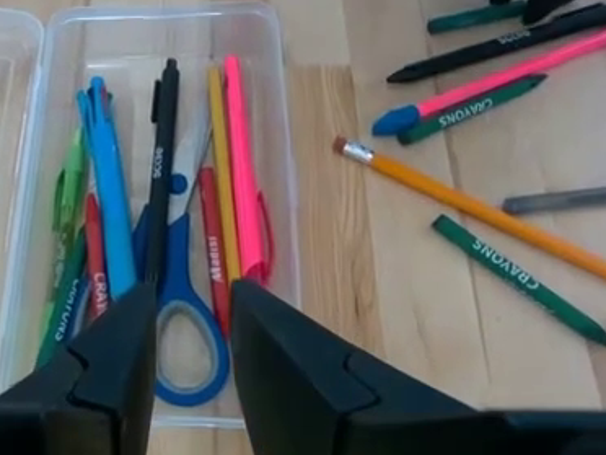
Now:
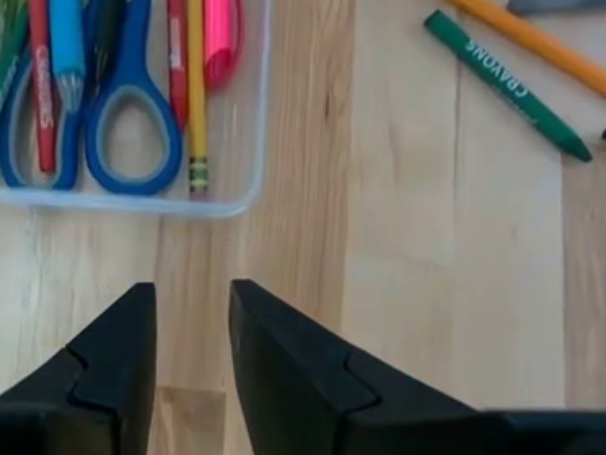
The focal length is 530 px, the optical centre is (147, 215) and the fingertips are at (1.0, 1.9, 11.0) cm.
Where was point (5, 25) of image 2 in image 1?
[66, 251]
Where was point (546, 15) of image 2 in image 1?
[540, 213]
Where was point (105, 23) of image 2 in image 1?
[152, 245]
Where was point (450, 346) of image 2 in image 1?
out of view
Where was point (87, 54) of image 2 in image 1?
[138, 273]
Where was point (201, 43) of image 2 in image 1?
[237, 257]
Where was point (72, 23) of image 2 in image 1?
[124, 249]
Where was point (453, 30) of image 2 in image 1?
[459, 231]
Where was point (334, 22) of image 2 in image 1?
[352, 230]
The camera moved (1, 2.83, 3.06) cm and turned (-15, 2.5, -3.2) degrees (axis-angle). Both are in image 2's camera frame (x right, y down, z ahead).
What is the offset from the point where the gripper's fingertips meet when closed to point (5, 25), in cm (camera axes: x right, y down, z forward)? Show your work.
In image 1: (66, 251)
Lens distortion: small
Without the rotation = (66, 251) rotated by (15, -2.5, 3.2) degrees = (42, 105)
Parallax in y = 105 - 25 = 80 px
Pixels from centre = 105 - 215 = -110 px
Depth = (focal length * move down - pixels from centre * move ahead) / parallax = (530 * 2.83 - (-110) * 3.06) / 80 = (1499.9 - (-336.6)) / 80 = 1836.5 / 80 = 23.0 cm
Right of the camera = (x - centre x) * depth / focal length = (5 - 147) * 23.0 / 530 = -6.2 cm
Down from the camera = (y - centre y) * depth / focal length = (25 - 215) * 23.0 / 530 = -8.2 cm
Offset = (right, down, depth) - fingertips = (-6.2, -8.2, 23.0) - (1.0, 1.9, 11.0) = (-7.2, -10.1, 12.0) cm
Would the fingertips close on that exact spot? no
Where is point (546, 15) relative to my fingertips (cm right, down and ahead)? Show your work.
In image 1: (540, 213)
Lens distortion: small
Without the rotation = (540, 213) rotated by (15, -2.5, 3.2) degrees = (520, 95)
Parallax in y = 95 - 15 = 80 px
Pixels from centre = 95 - 215 = -120 px
Depth = (focal length * move down - pixels from centre * move ahead) / parallax = (530 * 2.83 - (-120) * 3.06) / 80 = (1499.9 - (-367.2)) / 80 = 1867.1 / 80 = 23.3 cm
Right of the camera: about 17.8 cm
Down from the camera: about -9.0 cm
Offset = (right, down, depth) - fingertips = (17.8, -9.0, 23.3) - (1.0, 1.9, 11.0) = (16.8, -10.9, 12.3) cm
Would the fingertips close on that exact spot? no
